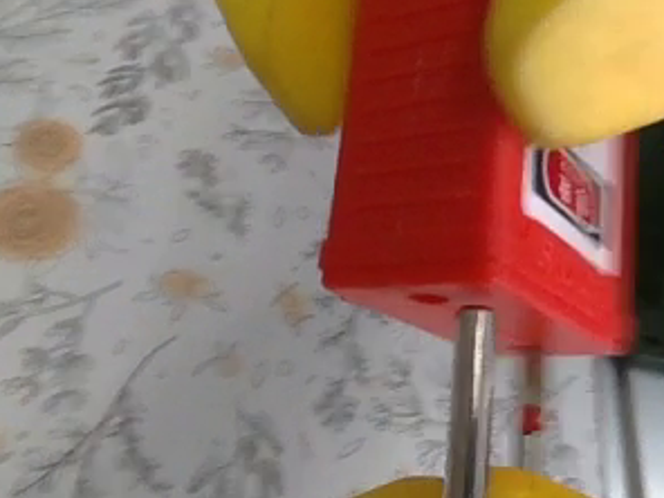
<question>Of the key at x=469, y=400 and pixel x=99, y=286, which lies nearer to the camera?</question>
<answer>the key at x=469, y=400</answer>
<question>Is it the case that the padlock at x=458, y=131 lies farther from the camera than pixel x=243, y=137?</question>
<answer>no</answer>
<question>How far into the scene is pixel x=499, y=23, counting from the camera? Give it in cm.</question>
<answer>around 7.2cm</answer>
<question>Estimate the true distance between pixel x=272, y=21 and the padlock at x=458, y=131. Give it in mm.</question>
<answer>around 28mm</answer>
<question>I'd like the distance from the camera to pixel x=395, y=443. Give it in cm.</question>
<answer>around 35.7cm</answer>
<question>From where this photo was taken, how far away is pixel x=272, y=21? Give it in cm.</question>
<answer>around 9.5cm</answer>
